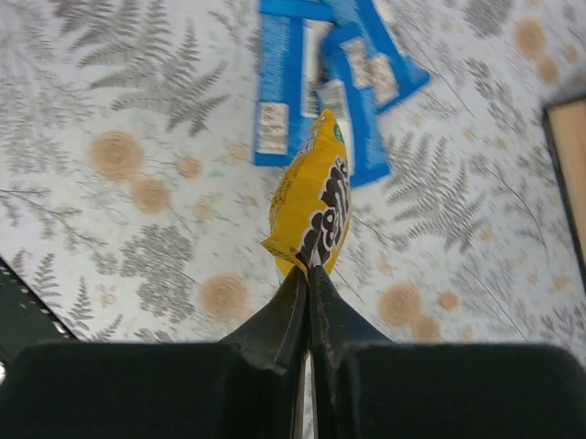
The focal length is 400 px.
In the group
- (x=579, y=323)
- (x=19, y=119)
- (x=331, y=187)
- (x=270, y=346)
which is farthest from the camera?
(x=579, y=323)

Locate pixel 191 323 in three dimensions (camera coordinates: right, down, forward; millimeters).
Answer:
(-87, 90, 344)

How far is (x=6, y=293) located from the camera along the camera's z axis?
31.1cm

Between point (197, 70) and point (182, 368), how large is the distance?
34.1cm

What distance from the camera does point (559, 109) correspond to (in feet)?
1.297

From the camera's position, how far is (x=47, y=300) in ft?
1.044

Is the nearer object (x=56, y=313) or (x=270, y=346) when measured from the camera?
(x=270, y=346)

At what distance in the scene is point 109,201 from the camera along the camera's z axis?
326 millimetres

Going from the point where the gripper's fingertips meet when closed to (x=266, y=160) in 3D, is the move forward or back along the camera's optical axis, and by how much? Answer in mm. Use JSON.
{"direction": "forward", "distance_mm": 199}

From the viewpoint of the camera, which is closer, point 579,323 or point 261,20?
point 261,20

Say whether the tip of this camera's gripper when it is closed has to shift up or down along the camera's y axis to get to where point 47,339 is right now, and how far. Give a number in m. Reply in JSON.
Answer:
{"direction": "down", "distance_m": 0.075}

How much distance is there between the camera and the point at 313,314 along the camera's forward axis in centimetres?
9.5

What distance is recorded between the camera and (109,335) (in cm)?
33.0

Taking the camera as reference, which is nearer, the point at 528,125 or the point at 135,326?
the point at 135,326

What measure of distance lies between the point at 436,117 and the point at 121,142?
290mm

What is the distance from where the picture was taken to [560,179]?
1.394 ft

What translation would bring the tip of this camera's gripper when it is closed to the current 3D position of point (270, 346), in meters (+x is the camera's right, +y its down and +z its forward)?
(-0.010, 0.004, -0.074)

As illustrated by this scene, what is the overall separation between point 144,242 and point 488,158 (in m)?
0.344

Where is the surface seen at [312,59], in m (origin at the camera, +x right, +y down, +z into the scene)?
(0.017, -0.137, 0.340)

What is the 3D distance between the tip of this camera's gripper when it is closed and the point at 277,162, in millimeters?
213

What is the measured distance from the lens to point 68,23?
0.314 metres

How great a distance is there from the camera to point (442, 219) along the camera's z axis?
1.293ft

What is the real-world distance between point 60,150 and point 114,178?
4.4 cm

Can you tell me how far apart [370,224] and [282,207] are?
0.246 m

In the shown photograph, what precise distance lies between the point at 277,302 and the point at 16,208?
0.296m

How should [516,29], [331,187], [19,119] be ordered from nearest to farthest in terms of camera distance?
[331,187] < [19,119] < [516,29]

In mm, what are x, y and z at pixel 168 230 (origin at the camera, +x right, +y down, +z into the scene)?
(-105, 10, 337)
